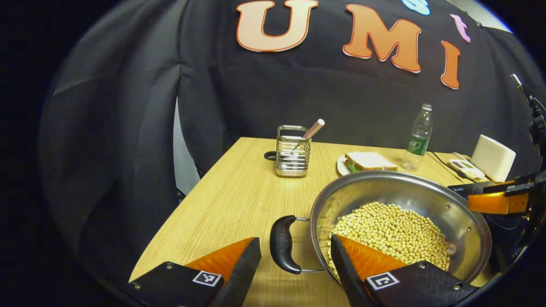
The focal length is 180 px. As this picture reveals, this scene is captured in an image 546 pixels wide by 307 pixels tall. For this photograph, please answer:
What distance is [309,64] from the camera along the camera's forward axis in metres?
0.545

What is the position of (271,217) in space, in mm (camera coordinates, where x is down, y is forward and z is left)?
(121, 274, 5)

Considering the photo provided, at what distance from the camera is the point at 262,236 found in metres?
0.232

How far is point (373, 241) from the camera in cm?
18.9

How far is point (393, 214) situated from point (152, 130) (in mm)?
756

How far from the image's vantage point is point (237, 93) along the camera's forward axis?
0.651 m

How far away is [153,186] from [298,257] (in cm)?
62.1

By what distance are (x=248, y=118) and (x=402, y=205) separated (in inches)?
24.91

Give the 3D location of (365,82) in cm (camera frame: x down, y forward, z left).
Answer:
(-31.1, 53.8, -34.2)

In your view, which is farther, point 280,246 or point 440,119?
point 440,119

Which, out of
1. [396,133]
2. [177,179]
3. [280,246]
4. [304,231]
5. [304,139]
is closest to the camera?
[280,246]

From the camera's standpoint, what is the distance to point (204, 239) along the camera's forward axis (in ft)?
0.714

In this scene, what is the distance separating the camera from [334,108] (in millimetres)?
616

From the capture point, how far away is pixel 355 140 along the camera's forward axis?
0.663 meters

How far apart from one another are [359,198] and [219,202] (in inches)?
9.84

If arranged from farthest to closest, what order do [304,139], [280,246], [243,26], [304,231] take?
[243,26] → [304,139] → [304,231] → [280,246]

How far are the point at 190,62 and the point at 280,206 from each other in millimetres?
689

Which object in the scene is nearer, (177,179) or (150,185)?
(150,185)

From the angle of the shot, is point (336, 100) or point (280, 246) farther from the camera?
point (336, 100)

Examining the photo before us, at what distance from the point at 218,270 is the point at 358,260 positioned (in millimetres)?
98

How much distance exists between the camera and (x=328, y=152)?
52.4 centimetres

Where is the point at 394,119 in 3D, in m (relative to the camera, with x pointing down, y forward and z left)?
(-0.166, 0.586, -0.501)

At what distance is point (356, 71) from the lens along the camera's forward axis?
525mm
